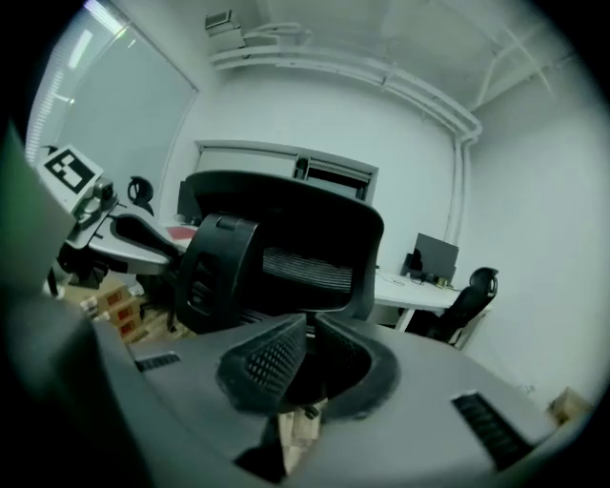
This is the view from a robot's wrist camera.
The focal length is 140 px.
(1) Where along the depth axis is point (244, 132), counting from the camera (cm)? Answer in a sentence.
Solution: The distance from the camera to point (244, 132) comes out to 127 cm.
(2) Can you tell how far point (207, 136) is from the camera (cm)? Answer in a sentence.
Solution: Point (207, 136) appears at a camera distance of 127 cm.
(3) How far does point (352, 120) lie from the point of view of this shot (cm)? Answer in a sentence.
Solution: The distance from the camera to point (352, 120) comes out to 124 cm.
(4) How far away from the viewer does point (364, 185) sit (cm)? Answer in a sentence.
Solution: The distance from the camera to point (364, 185) comes out to 157 cm.
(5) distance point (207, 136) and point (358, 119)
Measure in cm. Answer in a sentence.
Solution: As the crow flies, point (207, 136) to point (358, 119) is 176 cm.
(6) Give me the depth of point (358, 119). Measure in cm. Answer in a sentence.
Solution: The depth of point (358, 119) is 124 cm.
